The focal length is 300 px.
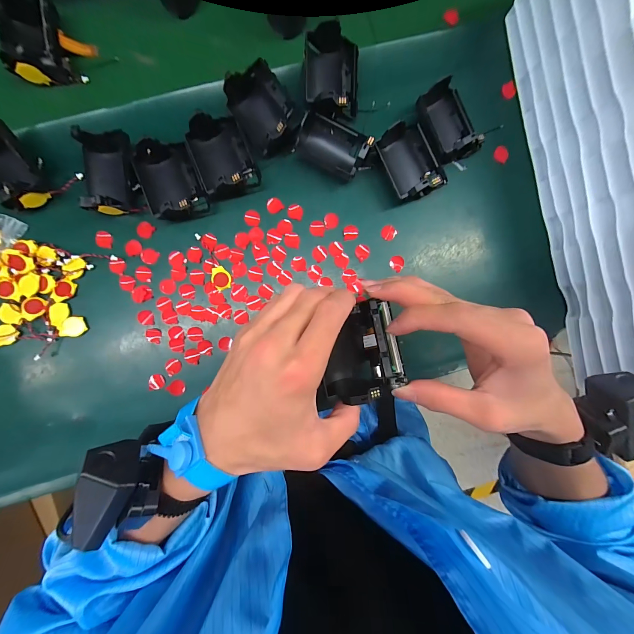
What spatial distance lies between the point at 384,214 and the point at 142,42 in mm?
315

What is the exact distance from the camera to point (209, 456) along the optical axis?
189mm

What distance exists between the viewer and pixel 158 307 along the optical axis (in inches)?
12.16

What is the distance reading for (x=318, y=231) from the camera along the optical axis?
0.318 meters

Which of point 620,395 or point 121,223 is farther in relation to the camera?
point 121,223

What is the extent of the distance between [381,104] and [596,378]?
0.332 metres

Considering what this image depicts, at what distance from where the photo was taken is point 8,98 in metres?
0.378

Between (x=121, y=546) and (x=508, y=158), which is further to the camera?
(x=508, y=158)

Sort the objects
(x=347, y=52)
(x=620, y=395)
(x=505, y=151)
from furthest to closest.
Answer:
(x=505, y=151) → (x=347, y=52) → (x=620, y=395)

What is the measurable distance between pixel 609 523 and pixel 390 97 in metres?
0.447

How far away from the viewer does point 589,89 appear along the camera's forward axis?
0.264 metres

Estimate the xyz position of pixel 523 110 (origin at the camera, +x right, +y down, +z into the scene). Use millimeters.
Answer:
(228, -228, 328)

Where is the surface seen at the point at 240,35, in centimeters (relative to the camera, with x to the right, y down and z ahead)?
(-8.1, -30.1, 31.7)

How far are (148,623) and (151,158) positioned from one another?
1.197 ft

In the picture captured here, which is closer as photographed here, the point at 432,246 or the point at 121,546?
the point at 121,546

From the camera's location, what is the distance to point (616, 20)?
0.772 ft

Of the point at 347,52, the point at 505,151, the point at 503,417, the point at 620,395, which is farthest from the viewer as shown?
the point at 505,151

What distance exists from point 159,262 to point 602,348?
0.461 metres

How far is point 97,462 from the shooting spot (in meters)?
0.175

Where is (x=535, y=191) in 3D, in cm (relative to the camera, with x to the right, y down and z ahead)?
(24.6, -14.1, 33.4)

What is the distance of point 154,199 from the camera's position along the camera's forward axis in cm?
28.6

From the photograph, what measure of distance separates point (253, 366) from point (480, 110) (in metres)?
0.375

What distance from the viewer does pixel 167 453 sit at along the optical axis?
0.619ft
